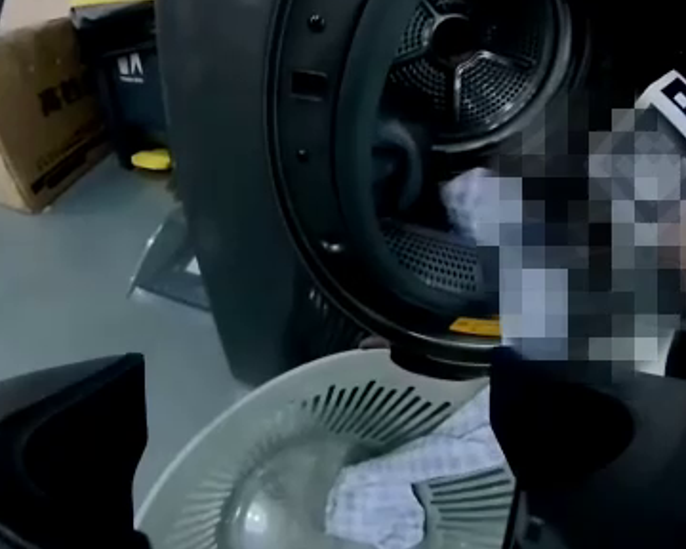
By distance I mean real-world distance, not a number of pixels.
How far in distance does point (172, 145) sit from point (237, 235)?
0.252 ft

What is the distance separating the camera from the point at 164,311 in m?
0.517

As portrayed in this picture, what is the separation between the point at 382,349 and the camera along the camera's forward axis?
0.786 ft

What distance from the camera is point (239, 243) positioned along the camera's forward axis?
0.204 metres

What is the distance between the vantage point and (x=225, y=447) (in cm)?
22.1

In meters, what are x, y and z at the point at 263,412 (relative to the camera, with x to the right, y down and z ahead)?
(-0.065, 0.120, 0.238)

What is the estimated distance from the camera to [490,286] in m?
0.273

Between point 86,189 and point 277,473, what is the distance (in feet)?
2.929

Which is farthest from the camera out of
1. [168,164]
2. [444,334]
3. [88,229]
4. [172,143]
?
[168,164]

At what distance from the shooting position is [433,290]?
26.2 cm

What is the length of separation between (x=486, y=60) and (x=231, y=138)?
58.4 cm

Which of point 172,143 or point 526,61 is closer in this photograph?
point 172,143

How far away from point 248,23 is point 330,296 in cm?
19.6

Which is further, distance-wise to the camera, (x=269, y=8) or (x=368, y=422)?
(x=368, y=422)

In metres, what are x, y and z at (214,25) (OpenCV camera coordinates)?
(-0.058, -0.111, 0.093)

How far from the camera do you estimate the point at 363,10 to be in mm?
95

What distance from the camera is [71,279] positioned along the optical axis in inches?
19.38

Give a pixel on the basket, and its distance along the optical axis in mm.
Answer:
[355, 397], 312 mm
